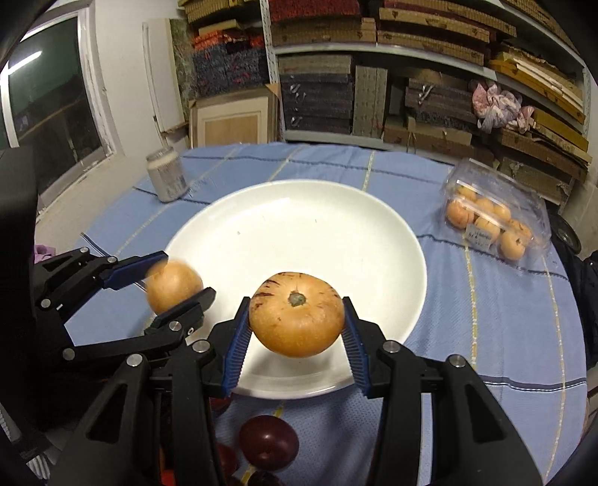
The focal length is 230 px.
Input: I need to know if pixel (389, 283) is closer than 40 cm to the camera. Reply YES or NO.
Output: YES
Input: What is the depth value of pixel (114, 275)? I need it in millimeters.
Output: Estimated at 115 mm.
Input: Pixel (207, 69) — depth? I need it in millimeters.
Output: The camera is 1112 mm from pixel (207, 69).
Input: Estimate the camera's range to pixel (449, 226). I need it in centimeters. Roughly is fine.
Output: About 26 cm.
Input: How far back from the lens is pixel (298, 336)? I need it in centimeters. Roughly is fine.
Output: It's roughly 9 cm from the lens.
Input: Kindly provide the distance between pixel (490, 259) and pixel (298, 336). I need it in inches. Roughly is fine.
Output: It comes to 11 in.
